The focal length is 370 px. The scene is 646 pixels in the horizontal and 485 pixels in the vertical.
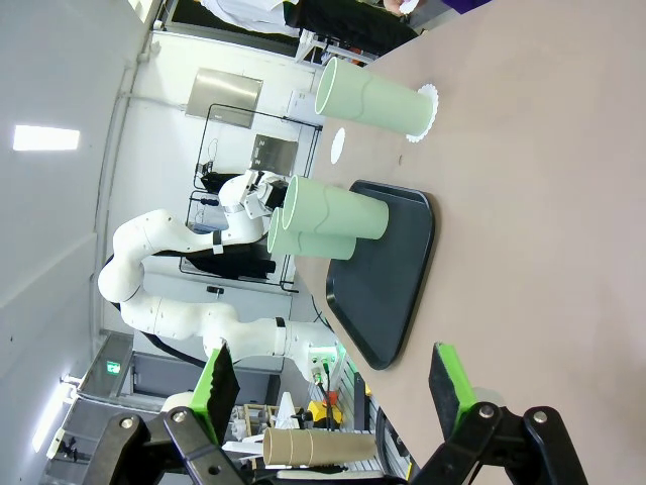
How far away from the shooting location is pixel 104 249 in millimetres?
3766

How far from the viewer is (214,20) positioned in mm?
3708

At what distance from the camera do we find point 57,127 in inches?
87.68

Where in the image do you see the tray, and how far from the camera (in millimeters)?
(389, 283), 547 millimeters

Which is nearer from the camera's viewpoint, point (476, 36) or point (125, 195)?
point (476, 36)

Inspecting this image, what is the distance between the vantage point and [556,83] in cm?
27.4

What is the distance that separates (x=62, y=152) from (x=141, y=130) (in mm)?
1397

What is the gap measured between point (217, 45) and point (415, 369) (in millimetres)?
4435

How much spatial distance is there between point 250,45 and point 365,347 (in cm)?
430.8

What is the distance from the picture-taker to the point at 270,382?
4865 millimetres

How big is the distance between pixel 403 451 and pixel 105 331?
466.7cm

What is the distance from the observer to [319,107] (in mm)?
504

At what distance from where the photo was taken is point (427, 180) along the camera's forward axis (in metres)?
0.489

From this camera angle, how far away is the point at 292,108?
13.268 feet

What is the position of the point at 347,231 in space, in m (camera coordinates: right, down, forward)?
(0.032, -0.032, 0.575)

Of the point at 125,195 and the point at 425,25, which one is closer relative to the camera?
the point at 425,25

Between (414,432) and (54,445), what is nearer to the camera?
(414,432)

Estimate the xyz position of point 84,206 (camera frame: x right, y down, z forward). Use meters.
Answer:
(-2.445, -0.456, 3.105)
